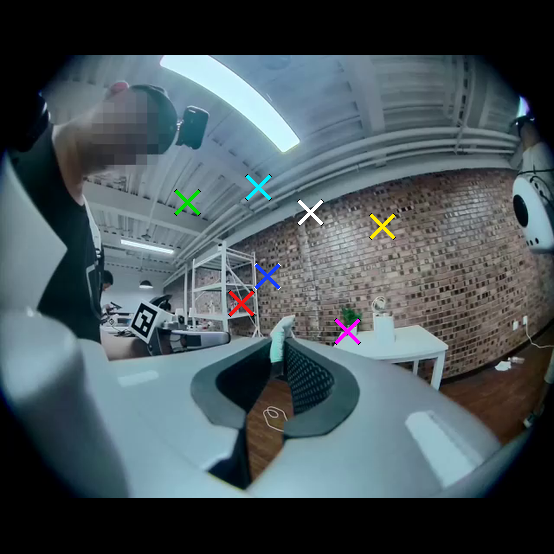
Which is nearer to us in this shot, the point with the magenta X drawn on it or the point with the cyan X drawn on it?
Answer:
The point with the magenta X drawn on it.
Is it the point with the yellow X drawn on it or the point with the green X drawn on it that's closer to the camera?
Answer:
The point with the yellow X drawn on it.
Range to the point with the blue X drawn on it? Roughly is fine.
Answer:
2.0m.
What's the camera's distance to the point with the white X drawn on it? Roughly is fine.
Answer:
1.7m.
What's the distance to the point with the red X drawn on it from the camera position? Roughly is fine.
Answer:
2.3m.
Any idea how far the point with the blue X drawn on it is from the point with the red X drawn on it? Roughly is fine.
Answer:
0.8m.
